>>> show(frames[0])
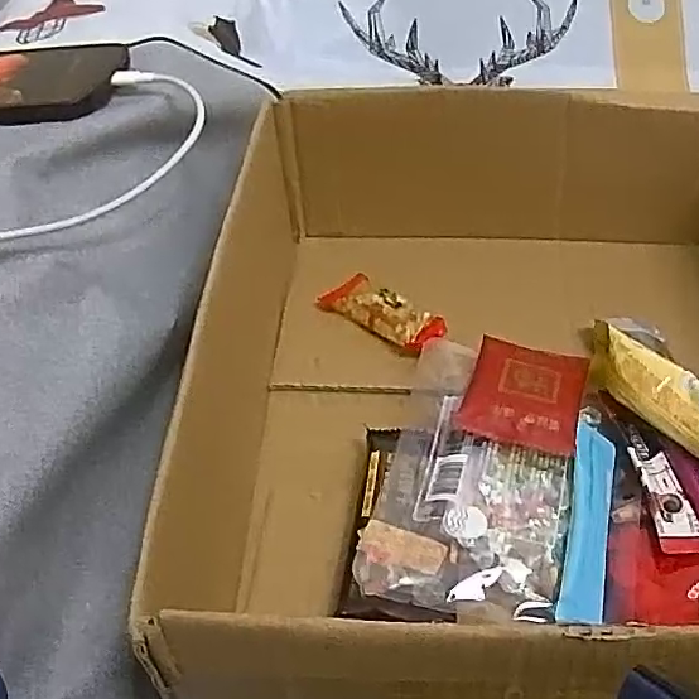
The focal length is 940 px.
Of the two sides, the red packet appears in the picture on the right.
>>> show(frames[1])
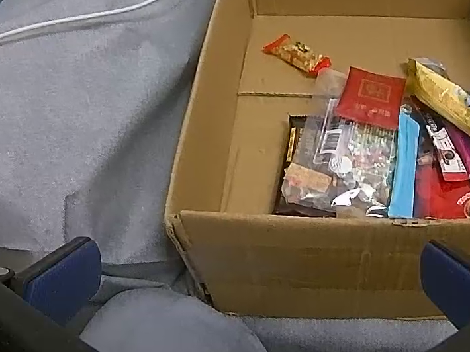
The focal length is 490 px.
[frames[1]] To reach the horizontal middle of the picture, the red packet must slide left.
